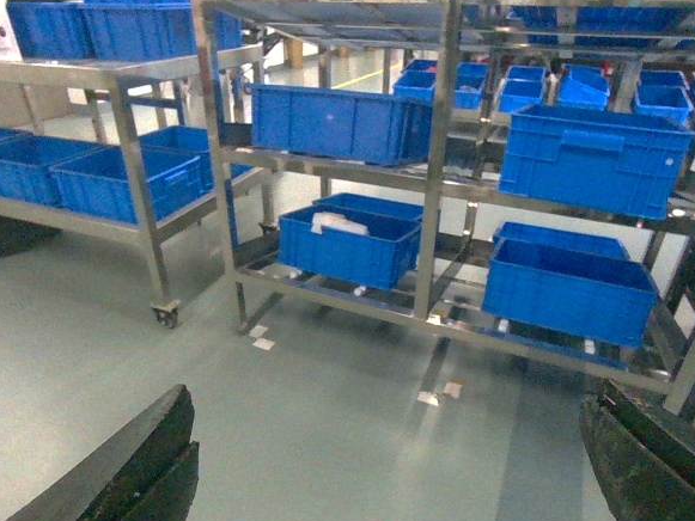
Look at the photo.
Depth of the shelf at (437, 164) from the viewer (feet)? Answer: 3.8
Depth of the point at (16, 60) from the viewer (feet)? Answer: 5.6
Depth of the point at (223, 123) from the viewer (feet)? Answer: 4.6
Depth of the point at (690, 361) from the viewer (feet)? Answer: 3.6
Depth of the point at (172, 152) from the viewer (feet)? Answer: 6.2
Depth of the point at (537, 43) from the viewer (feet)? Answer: 4.6
